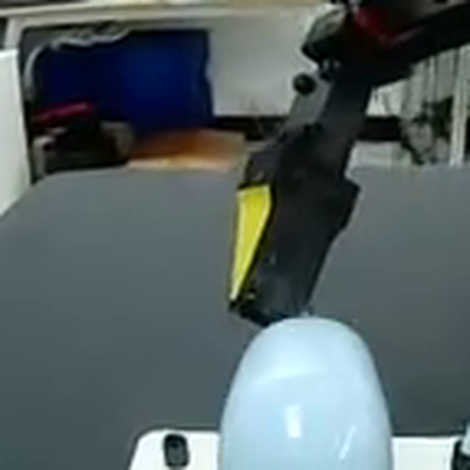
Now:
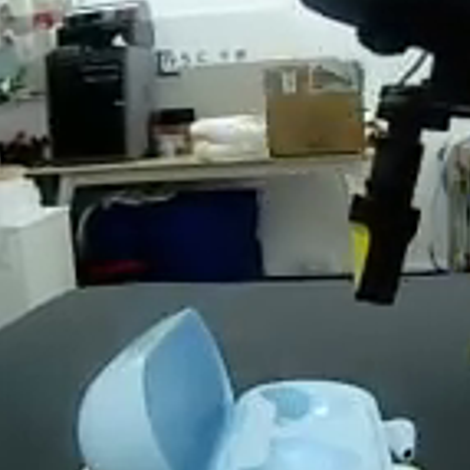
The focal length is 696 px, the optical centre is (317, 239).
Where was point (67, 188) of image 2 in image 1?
[14, 31]
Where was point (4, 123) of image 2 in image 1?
out of view
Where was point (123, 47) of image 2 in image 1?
out of view
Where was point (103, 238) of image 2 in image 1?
[50, 79]
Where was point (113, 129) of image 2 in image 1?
out of view
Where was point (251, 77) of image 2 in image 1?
out of view
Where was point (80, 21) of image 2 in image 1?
out of view
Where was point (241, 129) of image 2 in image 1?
out of view
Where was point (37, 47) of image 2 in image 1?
out of view
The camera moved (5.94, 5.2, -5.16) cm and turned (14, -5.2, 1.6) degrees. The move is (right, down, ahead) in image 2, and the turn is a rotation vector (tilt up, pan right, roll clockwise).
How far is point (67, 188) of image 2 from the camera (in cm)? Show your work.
In image 1: (14, 31)
Lens distortion: too large to triangulate
Estimated depth ≈ 271.3 cm
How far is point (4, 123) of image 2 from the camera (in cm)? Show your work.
In image 1: out of view, so can't triangulate
Estimated depth ≈ 313.9 cm
